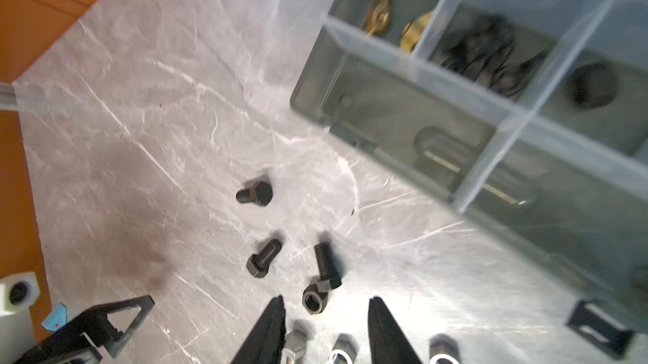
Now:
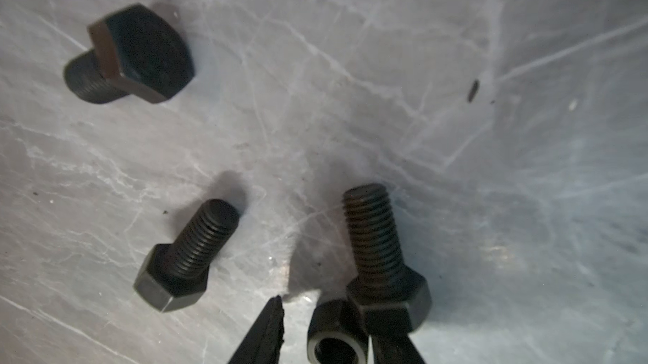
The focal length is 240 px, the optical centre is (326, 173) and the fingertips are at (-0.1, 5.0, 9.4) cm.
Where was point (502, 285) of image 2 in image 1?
[368, 279]
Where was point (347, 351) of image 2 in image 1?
[316, 300]
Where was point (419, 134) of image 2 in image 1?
[339, 223]
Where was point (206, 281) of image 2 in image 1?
[268, 270]
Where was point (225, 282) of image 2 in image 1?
[274, 273]
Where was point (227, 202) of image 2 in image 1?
[278, 240]
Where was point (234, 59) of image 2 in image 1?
[285, 193]
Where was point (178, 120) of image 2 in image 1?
[265, 210]
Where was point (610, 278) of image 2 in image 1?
[401, 279]
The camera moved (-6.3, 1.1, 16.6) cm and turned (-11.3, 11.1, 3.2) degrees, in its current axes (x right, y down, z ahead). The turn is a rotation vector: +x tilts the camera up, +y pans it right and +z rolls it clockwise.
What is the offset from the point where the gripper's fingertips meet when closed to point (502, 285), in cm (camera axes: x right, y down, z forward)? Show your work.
Same point in image 1: (368, 279)
Lens distortion: small
Corrected for the turn = (368, 279) rotated by (11.3, -11.1, -3.2) degrees = (324, 224)
Shift in x = 324 − 502 = -178 px
Pixels from centre = 324 − 326 = -2 px
Depth = (focal length × move right − pixels from centre × move ahead) / shift = (240 × (-6.3) − (-2) × 16.6) / (-178) = (-1512 − (-33.2)) / (-178) = -1478.8 / (-178) = 8.3 cm
Right of the camera ≈ 6.1 cm
Down from the camera ≈ 3.6 cm
Offset = (right, down, depth) − fingertips = (6.1, 3.6, 8.3) − (-0.1, 5.0, 9.4) = (6.2, -1.4, -1.1) cm
Between the fingers? no
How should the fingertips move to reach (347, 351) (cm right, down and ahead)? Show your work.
Same point in image 1: (316, 300)
Lens distortion: small, but non-square pixels can throw off triangulation
Depth ≈ 9.5 cm
Right of the camera ≈ 0.8 cm
Down from the camera ≈ 6.6 cm
Offset = (right, down, depth) − fingertips = (0.8, 6.6, 9.5) − (-0.1, 5.0, 9.4) = (0.9, 1.6, 0.1) cm
Between the fingers? maybe
